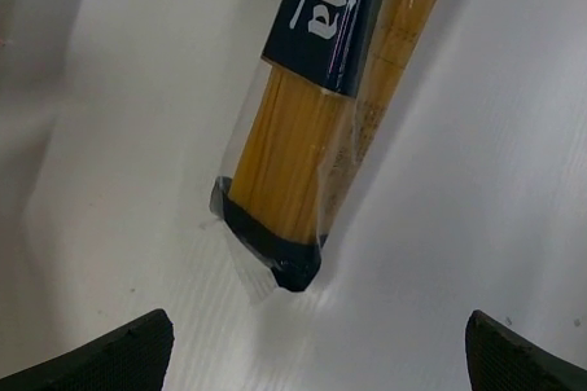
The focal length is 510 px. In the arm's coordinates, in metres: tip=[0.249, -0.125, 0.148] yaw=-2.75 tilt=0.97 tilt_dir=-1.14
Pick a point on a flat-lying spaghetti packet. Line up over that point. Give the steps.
Flat-lying spaghetti packet: at (356, 5)
Spot straight below the gripper: (338, 314)
Error right in the picture ~ 0.012 m
Error up in the picture ~ 0.105 m
Picture right, in the arm's axes = (cos(yaw), sin(yaw)) = (cos(-2.75), sin(-2.75)) = (-0.924, -0.382)
Picture up, in the arm's axes = (-sin(yaw), cos(yaw)) = (0.382, -0.924)
Move = error right * picture right + error up * picture up = 0.012 * (-0.924, -0.382) + 0.105 * (0.382, -0.924) = (0.029, -0.102) m
Goal = tip + move = (0.249, -0.125) + (0.029, -0.102) = (0.278, -0.227) m
Distance to move = sqrt(0.029**2 + (-0.102)**2) = 0.106 m
Already lined up (within 0.02 m)? 0.106 >= 0.02, so no
